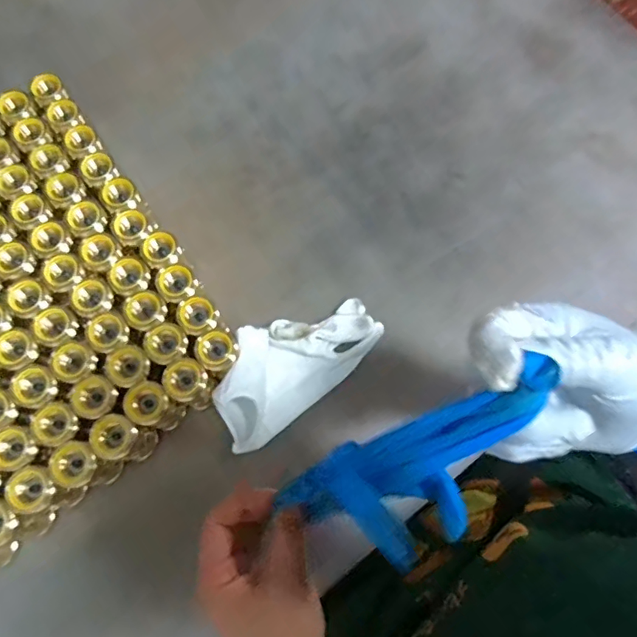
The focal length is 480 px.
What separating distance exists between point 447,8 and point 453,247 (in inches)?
10.85

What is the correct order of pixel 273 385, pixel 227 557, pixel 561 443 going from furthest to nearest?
pixel 273 385 > pixel 227 557 > pixel 561 443

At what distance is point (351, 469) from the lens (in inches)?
10.04

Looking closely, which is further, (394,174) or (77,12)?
(77,12)

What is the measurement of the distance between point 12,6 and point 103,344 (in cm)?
41.5

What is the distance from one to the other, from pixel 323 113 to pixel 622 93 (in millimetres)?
304

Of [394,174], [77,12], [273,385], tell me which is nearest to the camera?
[273,385]

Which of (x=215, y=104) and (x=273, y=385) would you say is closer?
(x=273, y=385)

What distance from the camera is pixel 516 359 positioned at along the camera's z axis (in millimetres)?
204

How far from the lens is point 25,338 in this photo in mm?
365

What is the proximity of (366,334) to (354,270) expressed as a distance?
7.3cm

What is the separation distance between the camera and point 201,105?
19.31 inches

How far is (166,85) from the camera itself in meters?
0.500

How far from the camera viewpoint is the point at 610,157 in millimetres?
478

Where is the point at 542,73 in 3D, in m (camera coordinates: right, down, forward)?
(0.230, -0.252, 0.496)

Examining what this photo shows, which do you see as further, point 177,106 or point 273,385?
point 177,106

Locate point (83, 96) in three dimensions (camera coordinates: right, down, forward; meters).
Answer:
(-0.241, -0.227, 0.495)

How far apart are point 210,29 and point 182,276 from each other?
30.8 centimetres

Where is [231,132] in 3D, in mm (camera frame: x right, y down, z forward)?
(-87, -185, 480)

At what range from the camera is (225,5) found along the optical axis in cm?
53.0

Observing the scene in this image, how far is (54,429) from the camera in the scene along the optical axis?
0.353 m

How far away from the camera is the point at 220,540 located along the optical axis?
27.6 cm

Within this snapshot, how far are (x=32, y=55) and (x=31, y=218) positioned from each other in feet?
0.749
